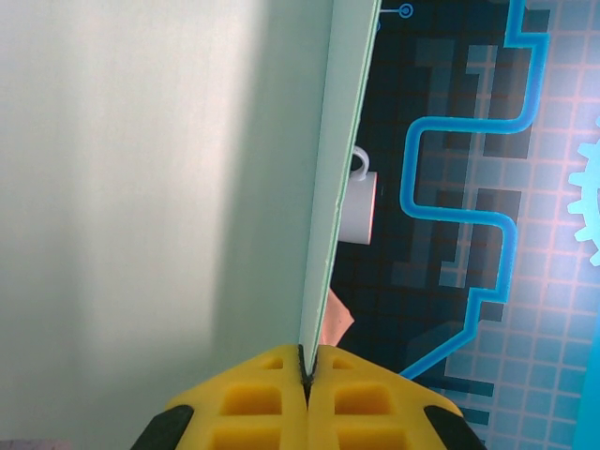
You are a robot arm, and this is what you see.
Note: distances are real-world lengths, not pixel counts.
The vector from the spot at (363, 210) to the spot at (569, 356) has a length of 35.7 cm.
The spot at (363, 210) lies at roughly 38.2 cm from the camera.
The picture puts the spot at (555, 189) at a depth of 45.5 cm.
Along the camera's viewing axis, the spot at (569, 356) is 47.8 cm out.
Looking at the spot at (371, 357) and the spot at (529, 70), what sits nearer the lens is the spot at (529, 70).
